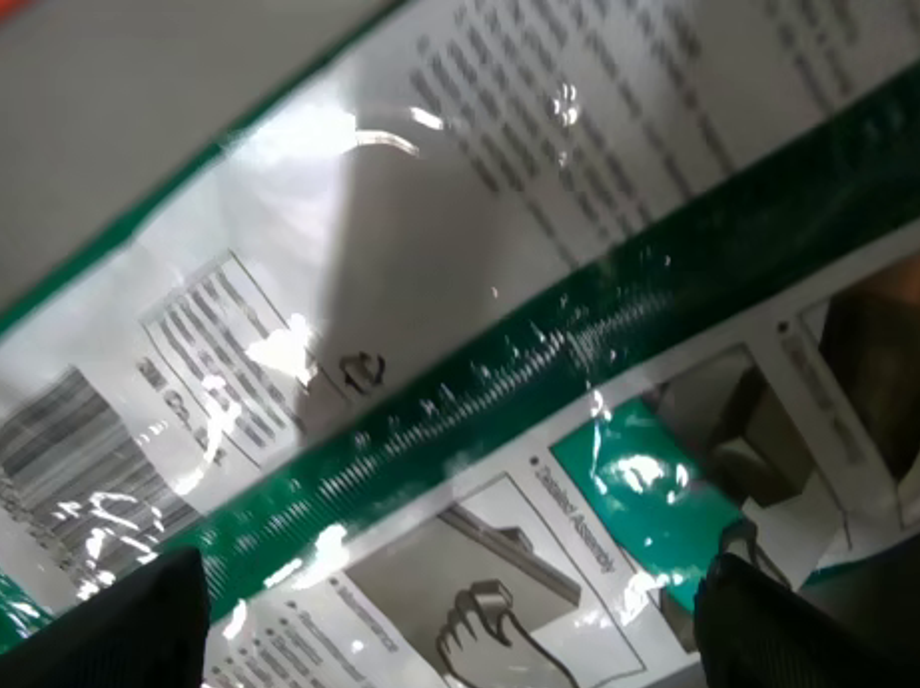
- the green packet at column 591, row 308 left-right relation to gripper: right
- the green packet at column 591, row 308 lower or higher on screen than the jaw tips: higher
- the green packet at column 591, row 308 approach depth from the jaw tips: 3.1 cm
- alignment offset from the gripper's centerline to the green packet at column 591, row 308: 2.4 cm right, then 3.2 cm up
